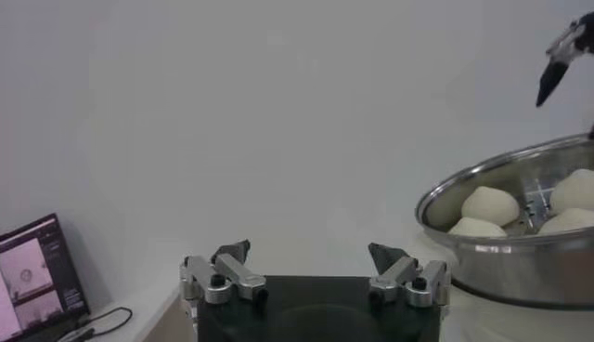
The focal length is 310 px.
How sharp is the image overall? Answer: It looks somewhat soft and grainy rather than crisp.
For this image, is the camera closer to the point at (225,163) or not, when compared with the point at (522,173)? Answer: No
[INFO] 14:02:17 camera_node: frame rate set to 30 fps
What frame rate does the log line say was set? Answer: 30 fps
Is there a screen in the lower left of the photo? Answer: Yes, there is.
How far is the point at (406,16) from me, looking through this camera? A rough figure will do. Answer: 643 mm
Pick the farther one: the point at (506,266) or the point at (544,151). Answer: The point at (544,151)
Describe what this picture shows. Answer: A gripper's two open jaws are in front of a pale background, with a metal pan holding white bun-like items on the right, part of another dark-tipped device above it, and a lit screen on the left.
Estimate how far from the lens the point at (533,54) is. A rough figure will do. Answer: 634 mm
